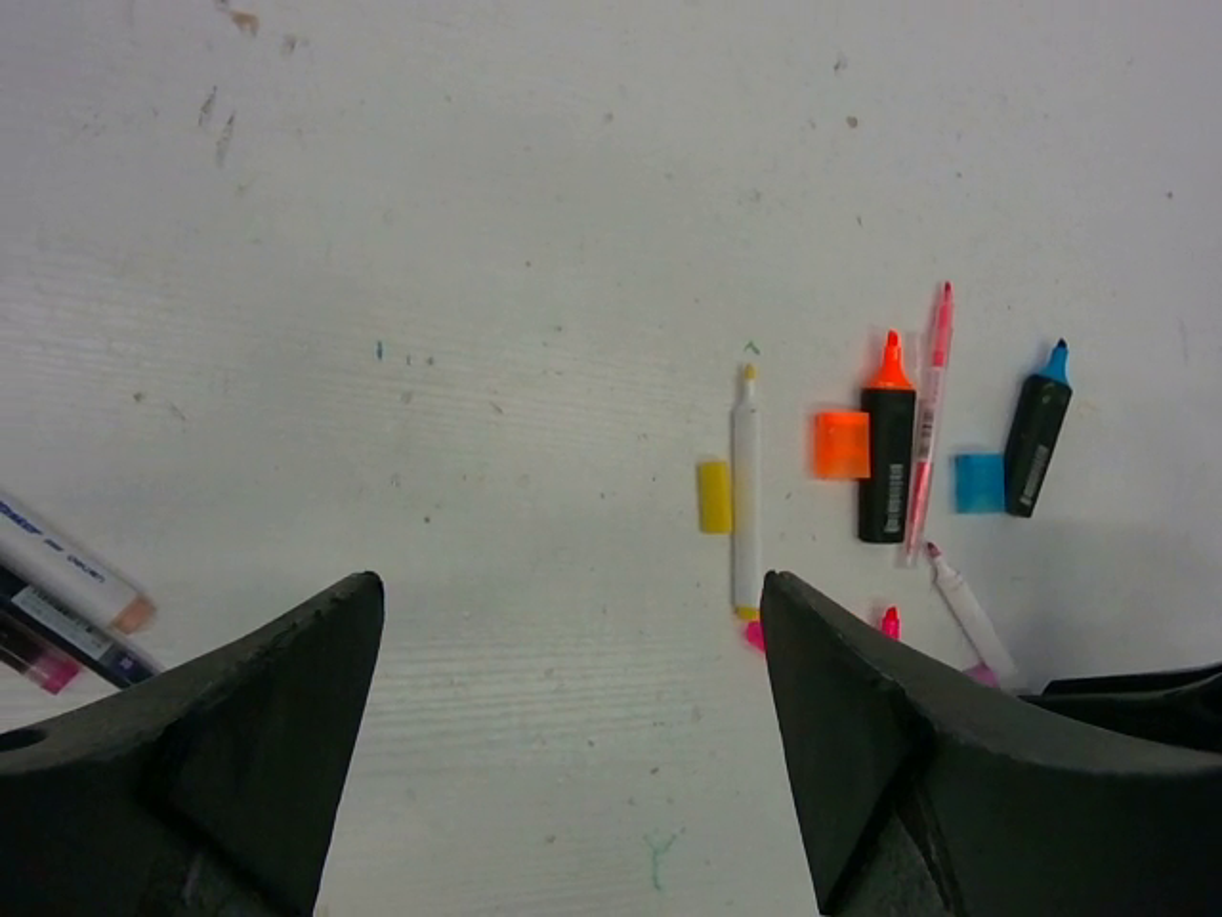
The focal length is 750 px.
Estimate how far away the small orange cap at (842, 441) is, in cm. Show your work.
Actual span ≈ 3.1 cm
Edge pixels: (842, 411), (842, 478)
Span in the image = 478 - 411 = 67 px
Distance = focal length * actual span / span in the image = 750 * 3.1 / 67 = 34.7 cm
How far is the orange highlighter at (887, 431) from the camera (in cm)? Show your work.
Actual span ≈ 10.0 cm
Edge pixels: (884, 543), (890, 331)
Span in the image = sqrt((890 - 884)^2 + (543 - 331)^2) = 212 px
Distance = focal length * actual span / span in the image = 750 * 10.0 / 212 = 35.4 cm
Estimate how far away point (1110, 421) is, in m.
0.433
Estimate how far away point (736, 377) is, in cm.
32.9
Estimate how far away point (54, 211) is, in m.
0.229
